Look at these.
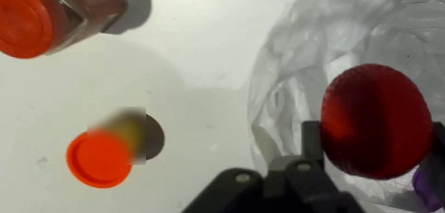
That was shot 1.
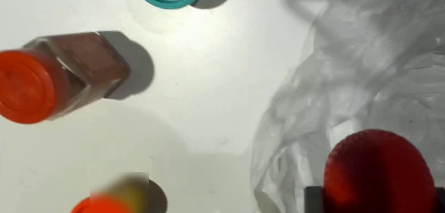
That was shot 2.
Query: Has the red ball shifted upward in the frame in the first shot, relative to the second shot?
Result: Yes
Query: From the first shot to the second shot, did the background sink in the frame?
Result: Yes
